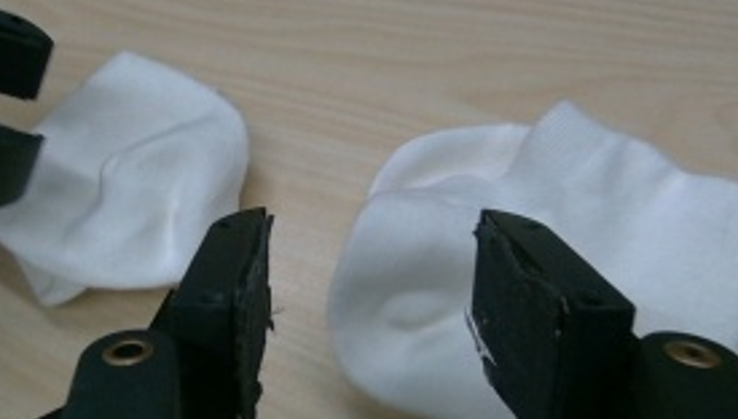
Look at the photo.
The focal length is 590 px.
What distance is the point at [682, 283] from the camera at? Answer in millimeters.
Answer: 133 millimeters
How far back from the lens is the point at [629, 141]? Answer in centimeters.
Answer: 15.2 centimeters
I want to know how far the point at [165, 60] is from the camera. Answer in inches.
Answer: 9.5 inches
